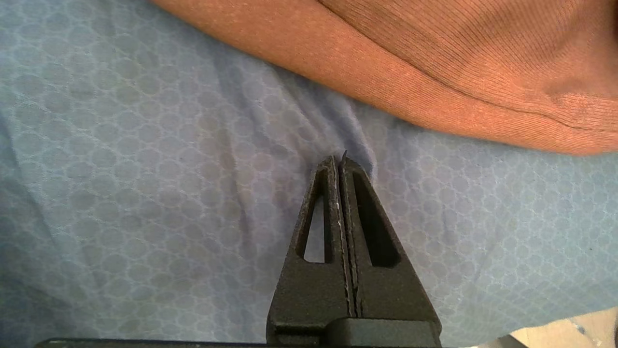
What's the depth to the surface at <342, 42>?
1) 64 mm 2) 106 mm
2
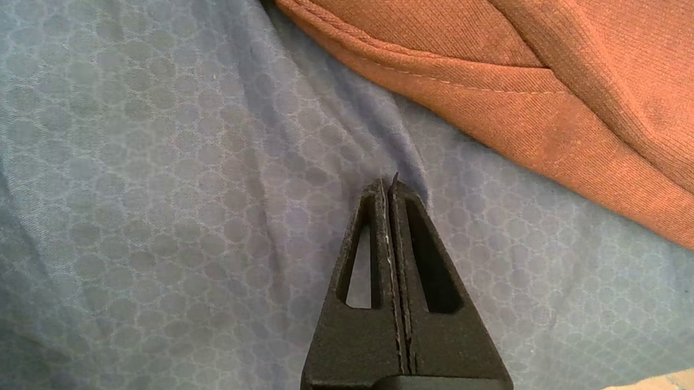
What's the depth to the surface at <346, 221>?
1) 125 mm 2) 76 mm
1
